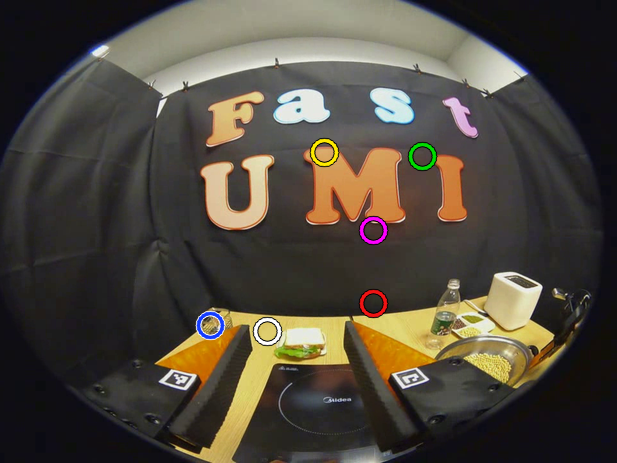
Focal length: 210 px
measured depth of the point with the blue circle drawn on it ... 444 mm
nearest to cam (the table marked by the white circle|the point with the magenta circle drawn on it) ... the table marked by the white circle
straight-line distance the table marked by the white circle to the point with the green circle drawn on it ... 899 mm
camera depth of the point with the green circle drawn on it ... 655 mm
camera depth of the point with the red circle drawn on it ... 709 mm
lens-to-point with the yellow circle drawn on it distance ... 689 mm
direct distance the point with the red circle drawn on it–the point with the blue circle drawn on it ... 575 mm
